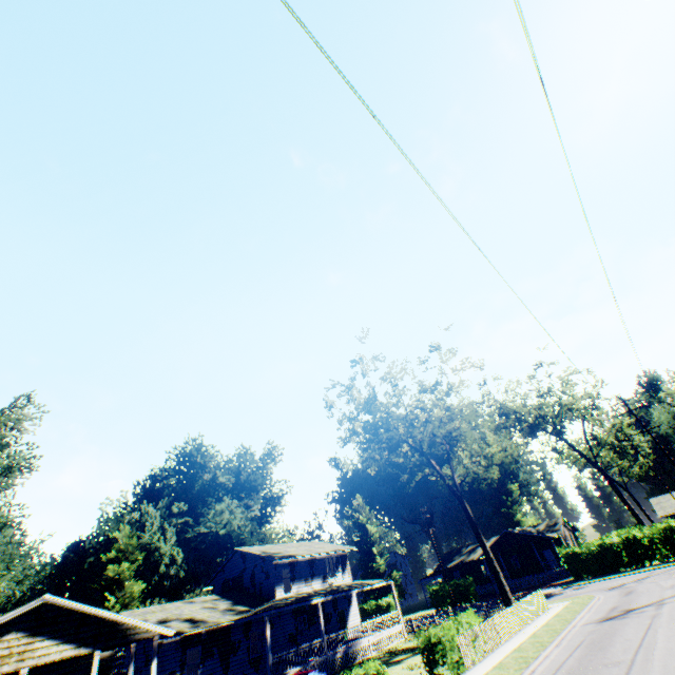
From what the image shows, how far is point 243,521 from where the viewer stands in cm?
4484

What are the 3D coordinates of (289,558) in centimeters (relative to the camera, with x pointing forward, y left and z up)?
(3200, 455, -2095)

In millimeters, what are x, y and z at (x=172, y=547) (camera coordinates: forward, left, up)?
(40500, 19807, -25249)

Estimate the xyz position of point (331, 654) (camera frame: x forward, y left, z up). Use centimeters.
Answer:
(2462, 42, -2312)

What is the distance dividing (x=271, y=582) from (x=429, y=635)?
19.2 metres

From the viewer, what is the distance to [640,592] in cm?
2292

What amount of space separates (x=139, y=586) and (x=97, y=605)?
1043cm

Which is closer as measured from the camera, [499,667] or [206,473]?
[499,667]

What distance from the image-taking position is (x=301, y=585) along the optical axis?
3139cm

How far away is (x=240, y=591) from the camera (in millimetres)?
31719

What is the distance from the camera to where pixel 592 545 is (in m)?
37.1

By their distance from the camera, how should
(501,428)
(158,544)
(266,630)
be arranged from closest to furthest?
(266,630), (158,544), (501,428)

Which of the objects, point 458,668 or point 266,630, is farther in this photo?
point 266,630

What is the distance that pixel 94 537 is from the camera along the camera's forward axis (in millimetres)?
39469

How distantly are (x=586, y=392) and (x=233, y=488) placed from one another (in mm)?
61748

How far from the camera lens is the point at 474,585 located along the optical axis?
44219 mm

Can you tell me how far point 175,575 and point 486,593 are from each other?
148 feet

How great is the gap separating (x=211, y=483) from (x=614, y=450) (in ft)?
195

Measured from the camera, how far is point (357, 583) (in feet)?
106

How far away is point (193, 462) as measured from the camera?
52156 millimetres

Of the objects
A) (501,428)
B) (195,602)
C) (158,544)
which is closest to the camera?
(195,602)

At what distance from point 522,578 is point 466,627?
37635 mm

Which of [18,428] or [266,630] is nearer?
[266,630]
